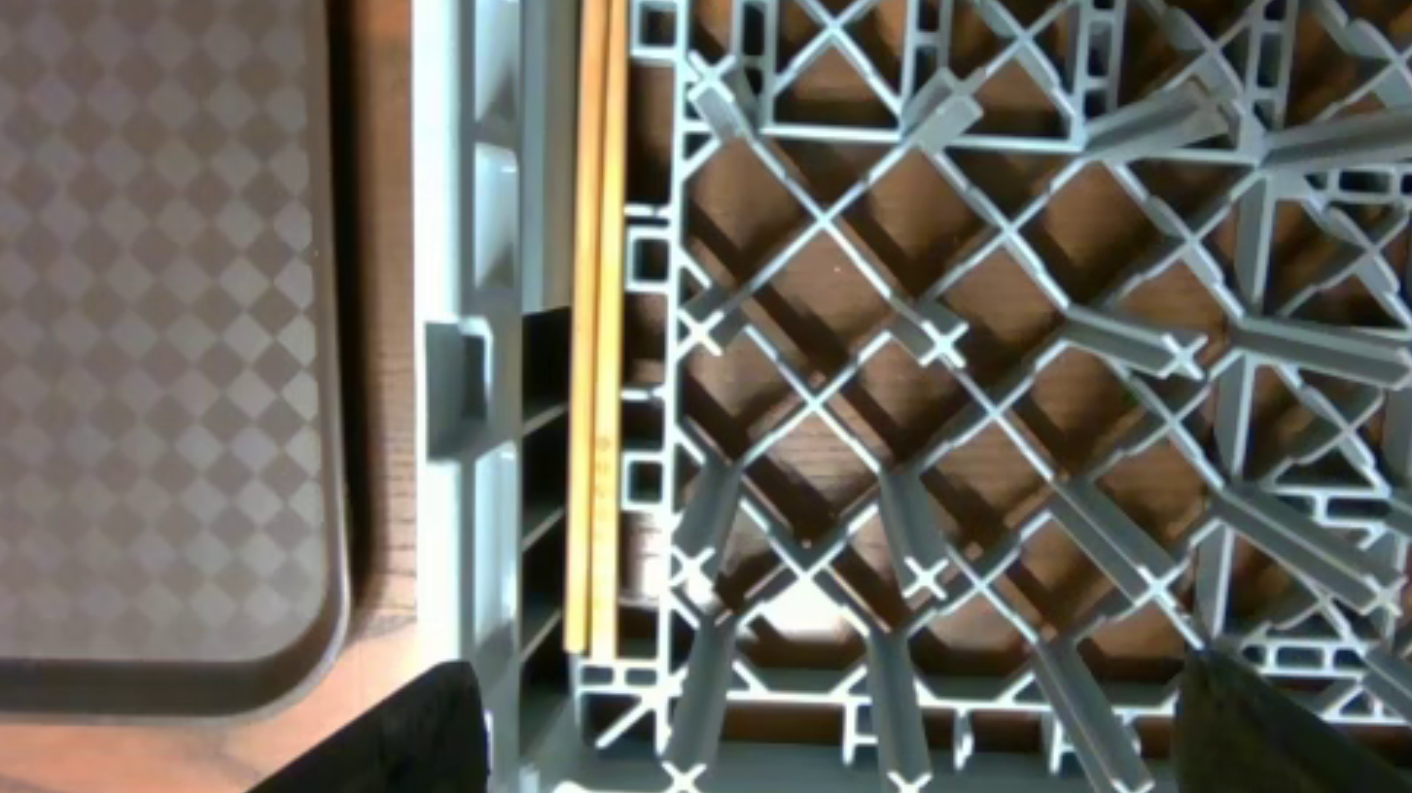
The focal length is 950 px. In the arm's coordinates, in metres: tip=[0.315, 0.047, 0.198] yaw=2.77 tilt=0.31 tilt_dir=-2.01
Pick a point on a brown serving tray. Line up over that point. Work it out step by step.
Brown serving tray: pixel (123, 572)
Where the gripper would land: (812, 424)
Error right in the image ≈ -0.223 m
Error up in the image ≈ -0.050 m
Image right, in the arm's axes = (cos(yaw), sin(yaw)) = (cos(2.77), sin(2.77)) = (-0.932, 0.363)
Image up, in the arm's axes = (-sin(yaw), cos(yaw)) = (-0.363, -0.932)
Move = error right · image right + error up · image up = -0.223 · (-0.932, 0.363) + (-0.050) · (-0.363, -0.932) = (0.226, -0.034) m
Goal = tip + move = (0.315, 0.047) + (0.226, -0.034) = (0.541, 0.013) m
Distance to move = √(0.226² + (-0.034)²) = 0.229 m
Lined up to begin with (within 0.02 m)? 0.229 ≥ 0.02, so no
